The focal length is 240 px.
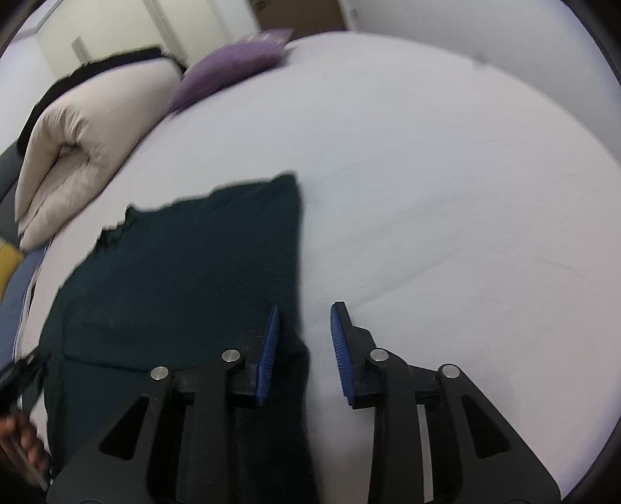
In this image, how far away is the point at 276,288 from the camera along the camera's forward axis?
144mm

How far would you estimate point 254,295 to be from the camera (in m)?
0.144

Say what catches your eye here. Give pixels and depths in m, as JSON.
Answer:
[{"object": "sweater", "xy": [186, 279], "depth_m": 0.166}]

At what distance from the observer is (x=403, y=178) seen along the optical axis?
163 millimetres

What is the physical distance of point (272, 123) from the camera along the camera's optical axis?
28.2 centimetres

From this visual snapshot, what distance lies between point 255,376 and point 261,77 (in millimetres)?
631

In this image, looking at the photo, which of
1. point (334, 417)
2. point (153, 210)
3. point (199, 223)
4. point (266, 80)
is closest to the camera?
point (334, 417)

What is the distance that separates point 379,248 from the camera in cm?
14.1

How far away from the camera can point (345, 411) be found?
9.5 cm

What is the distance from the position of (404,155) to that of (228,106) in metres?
0.395

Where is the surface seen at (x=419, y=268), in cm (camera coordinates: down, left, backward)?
(1.0, -6.5, -12.5)

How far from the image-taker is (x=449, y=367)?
0.063 metres

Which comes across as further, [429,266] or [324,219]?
[324,219]

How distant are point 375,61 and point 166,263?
46.5 centimetres

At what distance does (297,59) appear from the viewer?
1.626ft

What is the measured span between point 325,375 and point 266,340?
1.75 inches

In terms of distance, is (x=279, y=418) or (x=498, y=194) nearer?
(x=279, y=418)

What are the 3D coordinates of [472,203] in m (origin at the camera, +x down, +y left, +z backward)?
(-0.031, -0.113, -0.131)
